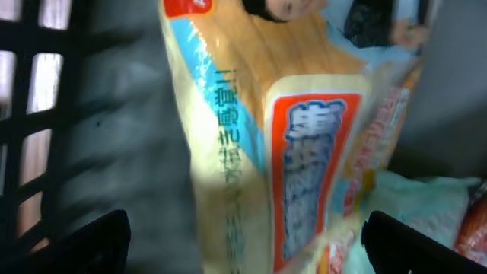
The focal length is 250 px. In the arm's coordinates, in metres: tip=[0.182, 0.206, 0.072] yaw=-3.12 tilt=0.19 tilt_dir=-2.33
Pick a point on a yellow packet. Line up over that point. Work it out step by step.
Yellow packet: at (243, 152)
Where the gripper would land: (241, 219)
Gap right in the picture ≈ 0.001 m
Gap up in the picture ≈ 0.029 m
Picture right, in the arm's axes = (cos(yaw), sin(yaw)) = (cos(-3.12), sin(-3.12)) = (-1.000, -0.022)
Picture up, in the arm's axes = (-sin(yaw), cos(yaw)) = (0.022, -1.000)
Move = gap right × picture right + gap up × picture up = 0.001 × (-1.000, -0.022) + 0.029 × (0.022, -1.000) = (0.000, -0.029) m
Goal = tip + move = (0.182, 0.206) + (0.000, -0.029) = (0.182, 0.177) m
Length of the move = √(0.000² + (-0.029)²) = 0.029 m
Lined up before moving (within 0.02 m)? 0.029 ≥ 0.02, so no
